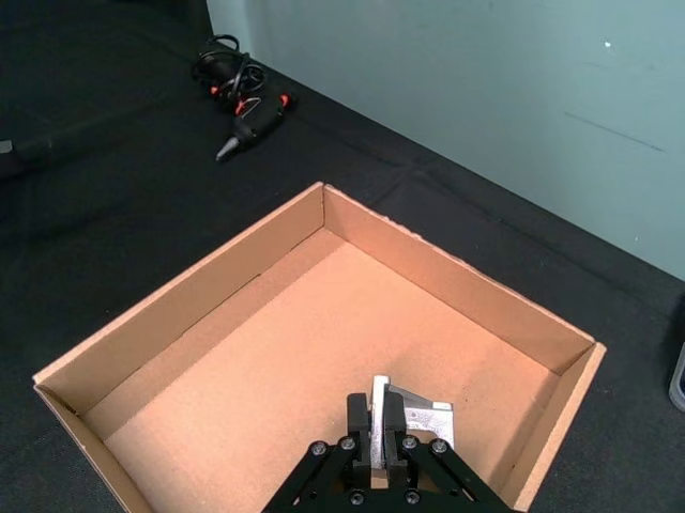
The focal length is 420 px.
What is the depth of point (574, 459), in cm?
21.7
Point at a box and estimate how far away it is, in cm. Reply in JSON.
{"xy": [196, 400], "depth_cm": 22.9}
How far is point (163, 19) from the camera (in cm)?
59.1
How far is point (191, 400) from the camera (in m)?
0.229
